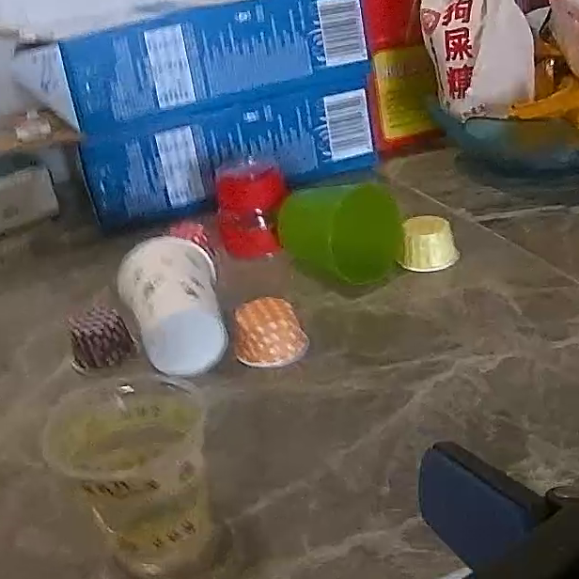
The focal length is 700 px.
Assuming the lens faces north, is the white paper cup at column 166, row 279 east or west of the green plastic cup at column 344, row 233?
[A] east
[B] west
[B] west
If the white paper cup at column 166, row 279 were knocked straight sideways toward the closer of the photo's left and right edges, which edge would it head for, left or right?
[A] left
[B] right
[A] left
